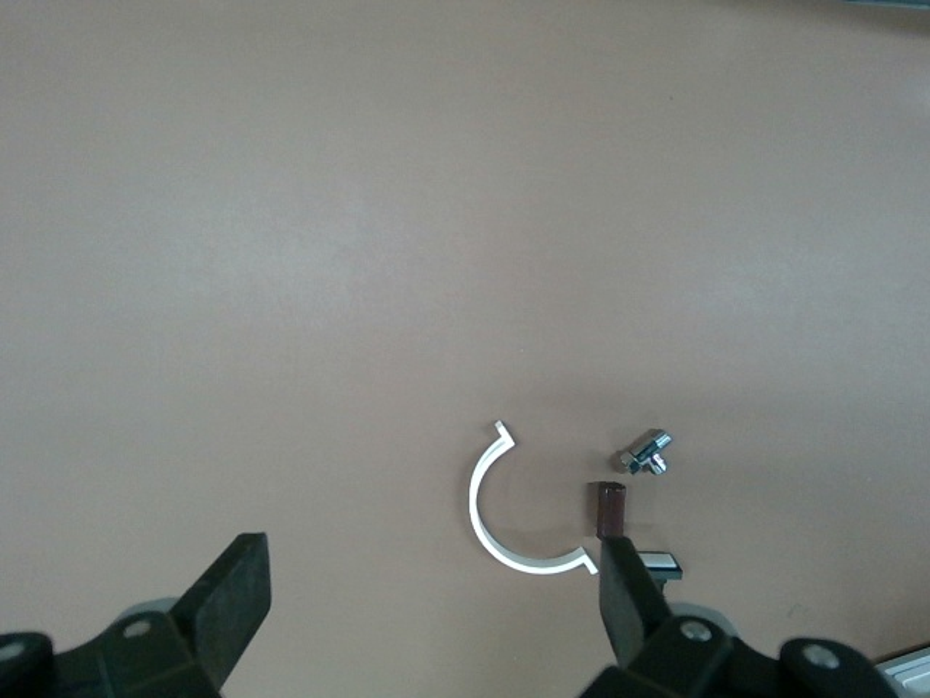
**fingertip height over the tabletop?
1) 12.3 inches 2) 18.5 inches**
2)

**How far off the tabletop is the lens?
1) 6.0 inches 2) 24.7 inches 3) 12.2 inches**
2)

